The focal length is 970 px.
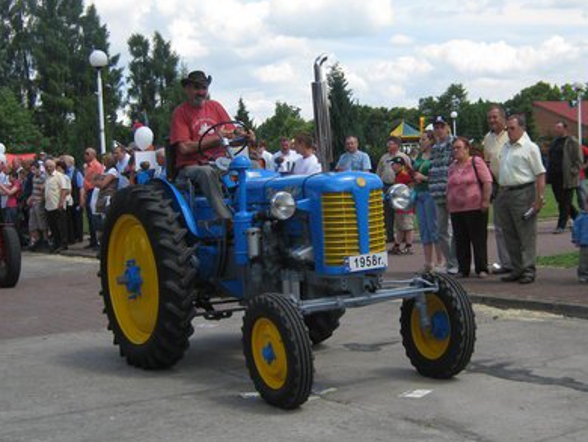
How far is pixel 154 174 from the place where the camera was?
8.85 meters

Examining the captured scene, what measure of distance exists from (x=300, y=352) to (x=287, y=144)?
10204 millimetres

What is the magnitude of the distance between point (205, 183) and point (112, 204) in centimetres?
118

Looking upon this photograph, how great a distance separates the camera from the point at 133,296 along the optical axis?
27.0 ft

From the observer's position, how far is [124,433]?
596 centimetres

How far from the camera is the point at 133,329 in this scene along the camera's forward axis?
824 cm

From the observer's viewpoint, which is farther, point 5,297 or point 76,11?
point 76,11

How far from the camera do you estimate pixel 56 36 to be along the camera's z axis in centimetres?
7589

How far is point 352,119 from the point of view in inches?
1665

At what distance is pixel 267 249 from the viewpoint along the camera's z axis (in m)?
7.31

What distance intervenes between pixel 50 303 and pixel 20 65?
69.9 m

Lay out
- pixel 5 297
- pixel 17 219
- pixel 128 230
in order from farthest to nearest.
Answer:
1. pixel 17 219
2. pixel 5 297
3. pixel 128 230

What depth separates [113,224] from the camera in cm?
851

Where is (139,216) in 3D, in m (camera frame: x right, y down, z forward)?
(-1.24, -0.04, 7.84)

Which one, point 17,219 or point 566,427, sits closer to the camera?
point 566,427

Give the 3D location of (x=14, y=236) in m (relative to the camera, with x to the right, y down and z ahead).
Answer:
(-4.17, 0.22, 14.68)

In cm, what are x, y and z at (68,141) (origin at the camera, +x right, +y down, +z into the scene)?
(-1597, -568, 6956)

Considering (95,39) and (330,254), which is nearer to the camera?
(330,254)

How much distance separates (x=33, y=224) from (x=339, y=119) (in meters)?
20.0

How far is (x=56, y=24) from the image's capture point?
77.2m

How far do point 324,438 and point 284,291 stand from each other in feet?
5.67

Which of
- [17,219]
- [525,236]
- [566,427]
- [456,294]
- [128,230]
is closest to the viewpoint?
[566,427]

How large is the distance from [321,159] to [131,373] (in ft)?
7.85
